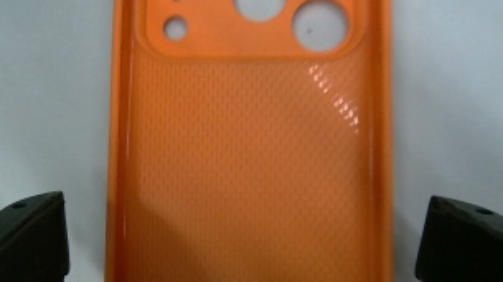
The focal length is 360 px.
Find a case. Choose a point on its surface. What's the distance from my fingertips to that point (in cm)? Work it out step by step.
Where the fingertips would meet: at (234, 197), depth ≈ 11.2 cm
Case: at (251, 202), depth ≈ 10.0 cm
Forward = object depth - fingertip depth = 10.0 - 11.2 = -1.2 cm
Right of the fingertips ≈ 0.4 cm
Down from the fingertips ≈ 0.1 cm
Distance = √(forward² + right² + down²) = √((-1.2)² + 0.4² + 0.1²) = 1.3 cm
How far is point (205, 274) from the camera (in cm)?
10.0
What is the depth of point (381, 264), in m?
0.094
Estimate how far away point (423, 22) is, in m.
0.104
